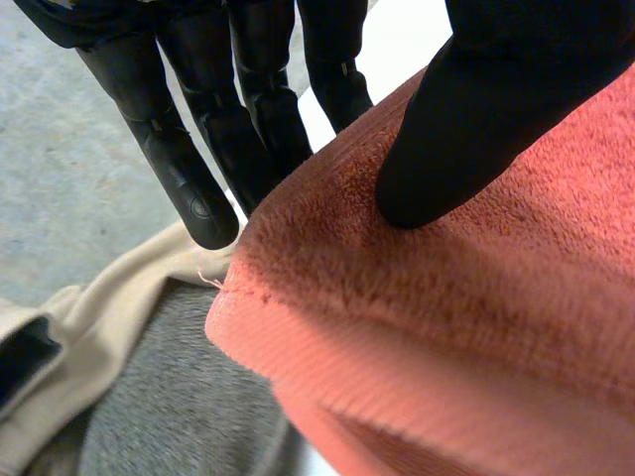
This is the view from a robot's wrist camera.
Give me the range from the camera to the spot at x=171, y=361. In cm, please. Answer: 17.4 cm
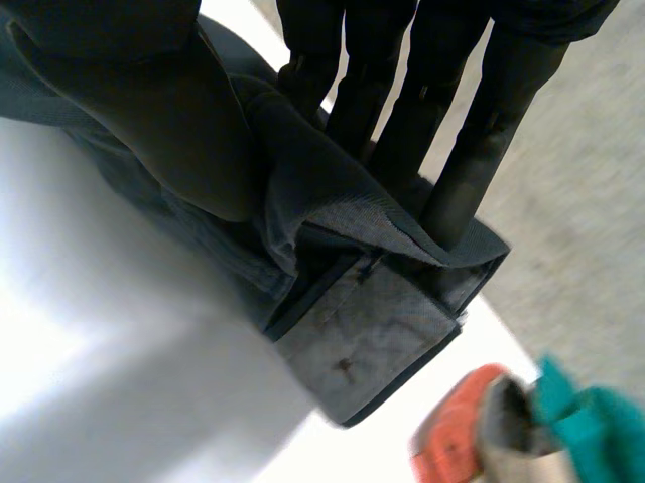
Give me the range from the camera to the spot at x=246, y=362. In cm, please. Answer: 29.5 cm
